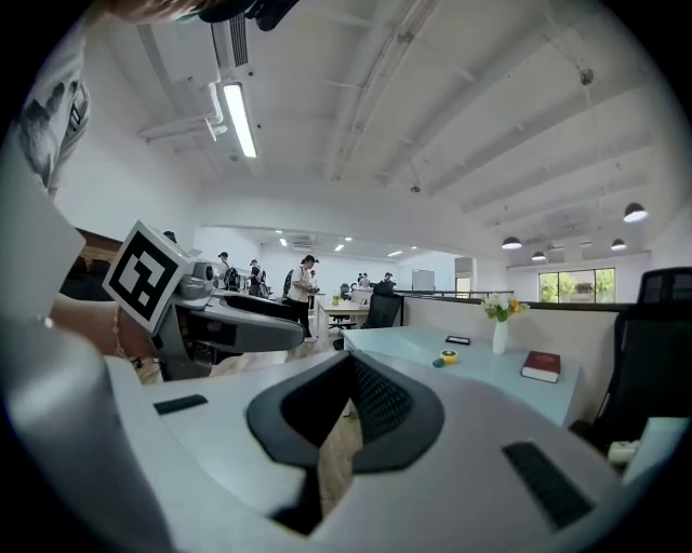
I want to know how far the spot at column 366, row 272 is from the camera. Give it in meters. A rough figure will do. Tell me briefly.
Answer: 5.6 metres.
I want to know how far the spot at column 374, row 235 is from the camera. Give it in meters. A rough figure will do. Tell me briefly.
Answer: 3.6 metres.
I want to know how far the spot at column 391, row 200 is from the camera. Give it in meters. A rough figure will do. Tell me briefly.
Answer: 3.7 metres.
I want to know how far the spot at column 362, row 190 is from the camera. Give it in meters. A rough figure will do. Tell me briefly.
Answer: 3.5 metres.
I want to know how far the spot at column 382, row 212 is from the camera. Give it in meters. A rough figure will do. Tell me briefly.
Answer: 3.6 metres.
